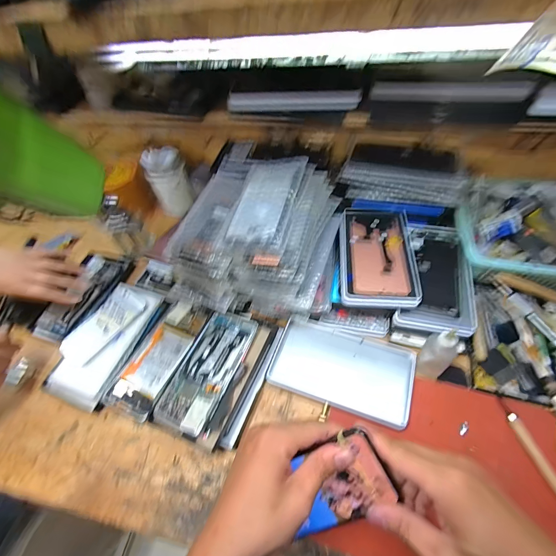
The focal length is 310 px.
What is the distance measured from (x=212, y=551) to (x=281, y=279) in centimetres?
26.4

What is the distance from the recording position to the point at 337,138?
54.0 cm

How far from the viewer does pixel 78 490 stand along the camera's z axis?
374 millimetres

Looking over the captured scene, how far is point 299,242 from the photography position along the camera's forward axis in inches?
15.62

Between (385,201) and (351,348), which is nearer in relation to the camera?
(351,348)

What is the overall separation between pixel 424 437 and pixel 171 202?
0.576 metres

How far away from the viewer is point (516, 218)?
0.446 meters

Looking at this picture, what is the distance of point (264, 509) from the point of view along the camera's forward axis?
0.237 meters

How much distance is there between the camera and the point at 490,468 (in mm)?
345

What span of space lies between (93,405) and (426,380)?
1.468ft

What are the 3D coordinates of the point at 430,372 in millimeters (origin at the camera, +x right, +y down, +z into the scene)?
(204, 126, 417)

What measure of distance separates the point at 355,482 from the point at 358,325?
0.219 meters

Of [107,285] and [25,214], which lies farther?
[25,214]

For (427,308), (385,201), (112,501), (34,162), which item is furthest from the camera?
(385,201)

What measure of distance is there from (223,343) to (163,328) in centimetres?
10.7

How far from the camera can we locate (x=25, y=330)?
521 mm

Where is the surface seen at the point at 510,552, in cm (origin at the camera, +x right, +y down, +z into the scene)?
(14.6, 17.2, 19.6)

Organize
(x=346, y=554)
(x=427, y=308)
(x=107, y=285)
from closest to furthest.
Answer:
1. (x=346, y=554)
2. (x=427, y=308)
3. (x=107, y=285)

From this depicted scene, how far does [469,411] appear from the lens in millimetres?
381

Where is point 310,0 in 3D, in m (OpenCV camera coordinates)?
(0.014, -0.123, 0.138)

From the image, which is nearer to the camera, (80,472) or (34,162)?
(34,162)

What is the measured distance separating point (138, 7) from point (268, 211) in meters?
0.259

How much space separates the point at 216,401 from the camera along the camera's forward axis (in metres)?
0.394
